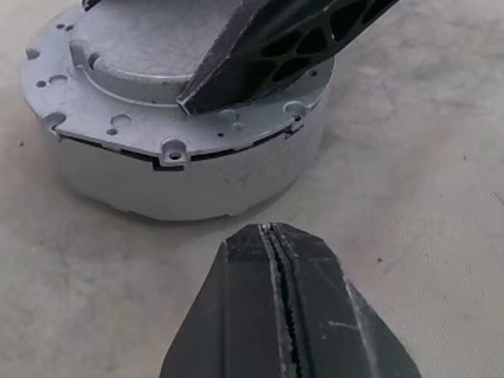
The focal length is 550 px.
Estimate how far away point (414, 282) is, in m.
0.145
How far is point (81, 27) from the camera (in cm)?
16.6
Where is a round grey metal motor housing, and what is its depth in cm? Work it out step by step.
Pixel: (108, 67)
Endpoints: (21, 75), (322, 125)
Apparent size = √((322 - 21)² + (125 - 75)²) = 305 px
Actual size ≈ 9.0 cm
Distance from the camera = focal length × actual size / apparent size = 550 × 9.0 / 305 = 16.2 cm
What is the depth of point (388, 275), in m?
0.148
